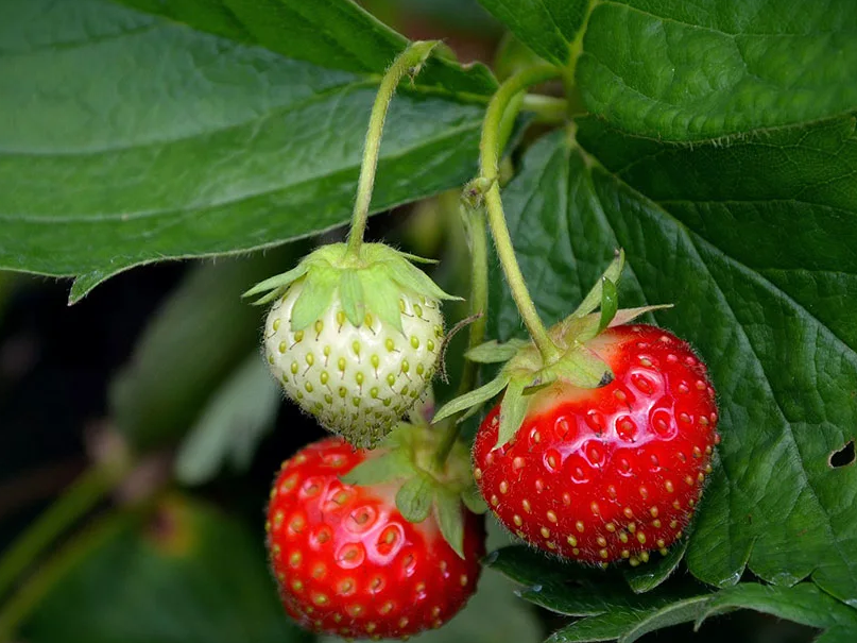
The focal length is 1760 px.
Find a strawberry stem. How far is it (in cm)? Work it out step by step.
Location: (495, 205)
Edge pixels: (503, 82), (546, 362)
Size in pixels = √((546 - 503)² + (362 - 82)²) = 283 px
Actual size ≈ 3.0 cm
Depth = focal length · actual size / size in pixels = 1760 · 3.0 / 283 = 18.7 cm
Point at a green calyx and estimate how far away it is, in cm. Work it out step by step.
Location: (555, 369)
Edge pixels: (434, 422), (670, 305)
Size in pixels = √((670 - 434)² + (422 - 305)²) = 263 px
Actual size ≈ 2.7 cm
Depth = focal length · actual size / size in pixels = 1760 · 2.7 / 263 = 18.1 cm
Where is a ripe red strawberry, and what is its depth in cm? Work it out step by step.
Location: (607, 454)
Edge pixels: (514, 532), (705, 369)
Size in pixels = √((705 - 514)² + (532 - 369)²) = 251 px
Actual size ≈ 2.6 cm
Depth = focal length · actual size / size in pixels = 1760 · 2.6 / 251 = 18.2 cm
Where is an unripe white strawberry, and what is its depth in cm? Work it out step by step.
Location: (355, 338)
Edge pixels: (342, 244), (367, 446)
Size in pixels = √((367 - 342)² + (446 - 244)²) = 204 px
Actual size ≈ 2.1 cm
Depth = focal length · actual size / size in pixels = 1760 · 2.1 / 204 = 18.1 cm
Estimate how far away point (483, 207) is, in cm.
18.9
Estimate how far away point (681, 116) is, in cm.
18.1
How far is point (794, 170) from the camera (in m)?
0.182
